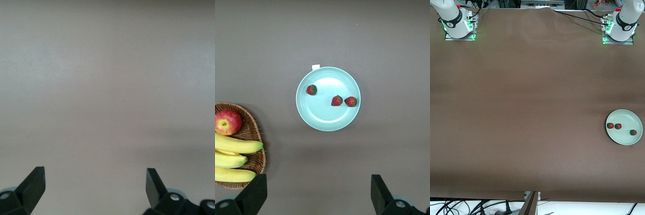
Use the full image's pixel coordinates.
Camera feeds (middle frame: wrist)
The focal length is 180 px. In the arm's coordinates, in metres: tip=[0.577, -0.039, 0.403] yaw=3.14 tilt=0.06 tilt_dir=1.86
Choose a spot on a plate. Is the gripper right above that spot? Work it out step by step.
Plate: at (325, 116)
Spot straight below the gripper: (325, 113)
Error right in the image ≈ 0.000 m
Error up in the image ≈ -0.010 m
Image right, in the arm's axes = (cos(yaw), sin(yaw)) = (cos(3.14), sin(3.14)) = (-1.000, 0.002)
Image up, in the arm's axes = (-sin(yaw), cos(yaw)) = (-0.002, -1.000)
Move = error right × image right + error up × image up = 0.000 × (-1.000, 0.002) + (-0.010) × (-0.002, -1.000) = (0.000, 0.010) m
New position = tip + move = (0.577, -0.039) + (0.000, 0.010) = (0.577, -0.029) m
Length of the move = √(0.000² + 0.010²) = 0.010 m
Lined up (within 0.02 m)? 0.010 < 0.02, so yes
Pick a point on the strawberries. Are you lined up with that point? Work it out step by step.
Strawberries: at (311, 89)
Spot straight below the gripper: (325, 113)
Error right in the image ≈ -0.038 m
Error up in the image ≈ 0.075 m
Image right, in the arm's axes = (cos(yaw), sin(yaw)) = (cos(3.14), sin(3.14)) = (-1.000, 0.002)
Image up, in the arm's axes = (-sin(yaw), cos(yaw)) = (-0.002, -1.000)
Move = error right × image right + error up × image up = -0.038 × (-1.000, 0.002) + 0.075 × (-0.002, -1.000) = (0.038, -0.075) m
New position = tip + move = (0.577, -0.039) + (0.038, -0.075) = (0.615, -0.114) m
Length of the move = √(0.038² + (-0.075)²) = 0.084 m
Lined up (within 0.02 m)? 0.084 ≥ 0.02, so no
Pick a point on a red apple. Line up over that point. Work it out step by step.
Red apple: at (227, 122)
Spot straight below the gripper: (325, 113)
Error right in the image ≈ -0.282 m
Error up in the image ≈ -0.011 m
Image right, in the arm's axes = (cos(yaw), sin(yaw)) = (cos(3.14), sin(3.14)) = (-1.000, 0.002)
Image up, in the arm's axes = (-sin(yaw), cos(yaw)) = (-0.002, -1.000)
Move = error right × image right + error up × image up = -0.282 × (-1.000, 0.002) + (-0.011) × (-0.002, -1.000) = (0.282, 0.010) m
New position = tip + move = (0.577, -0.039) + (0.282, 0.010) = (0.859, -0.029) m
Length of the move = √(0.282² + 0.010²) = 0.282 m
Lined up already (within 0.02 m)? 0.282 ≥ 0.02, so no
